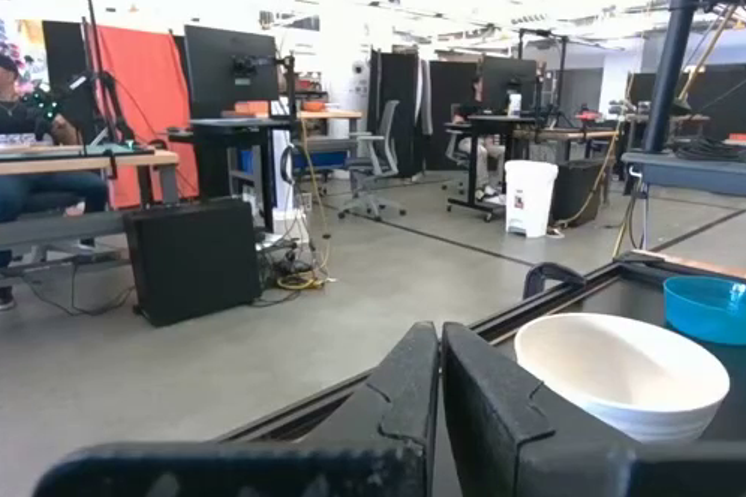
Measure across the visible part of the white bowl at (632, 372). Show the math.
Physical size ≈ 14.6 cm
Edge pixels: (539, 319), (712, 418)
Apparent size = √((712 - 539)² + (418 - 319)²) = 199 px
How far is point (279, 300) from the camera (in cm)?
276.7
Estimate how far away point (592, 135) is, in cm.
444.9
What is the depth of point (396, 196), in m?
5.565
